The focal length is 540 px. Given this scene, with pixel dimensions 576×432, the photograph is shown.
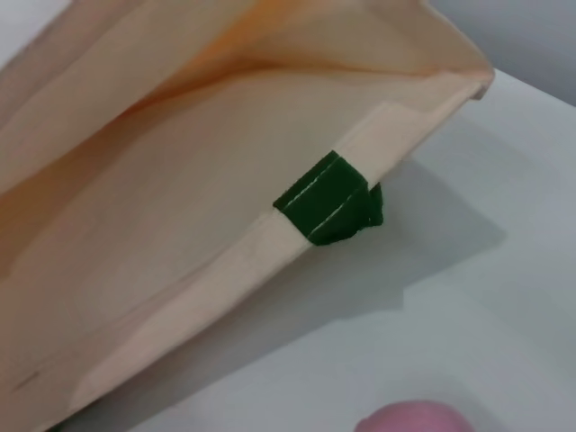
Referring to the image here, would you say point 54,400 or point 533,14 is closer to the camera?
point 54,400

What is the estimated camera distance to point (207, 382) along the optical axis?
0.264 metres

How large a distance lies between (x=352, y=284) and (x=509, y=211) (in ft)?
0.320

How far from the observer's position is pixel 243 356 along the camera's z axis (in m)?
0.270

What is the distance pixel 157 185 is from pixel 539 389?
0.227 meters

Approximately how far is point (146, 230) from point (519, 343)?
203mm

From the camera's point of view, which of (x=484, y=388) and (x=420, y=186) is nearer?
(x=484, y=388)

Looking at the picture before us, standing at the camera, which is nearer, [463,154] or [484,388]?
[484,388]

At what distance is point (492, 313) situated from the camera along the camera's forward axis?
10.49 inches

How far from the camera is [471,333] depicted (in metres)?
0.262

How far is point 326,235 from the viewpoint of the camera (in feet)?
0.843

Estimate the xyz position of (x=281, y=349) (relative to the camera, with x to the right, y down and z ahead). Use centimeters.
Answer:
(-0.6, 6.5, 27.0)

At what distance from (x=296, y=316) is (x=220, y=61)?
0.572 ft

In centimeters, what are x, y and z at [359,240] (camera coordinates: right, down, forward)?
(3.7, 1.3, 30.4)

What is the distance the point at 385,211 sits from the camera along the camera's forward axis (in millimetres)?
314

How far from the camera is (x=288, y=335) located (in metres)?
0.274

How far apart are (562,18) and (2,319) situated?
15.28 inches

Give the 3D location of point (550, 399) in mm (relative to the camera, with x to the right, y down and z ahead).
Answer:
(111, 79, 238)

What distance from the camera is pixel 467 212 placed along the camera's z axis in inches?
12.04

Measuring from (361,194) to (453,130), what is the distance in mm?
125

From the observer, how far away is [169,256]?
0.966 ft
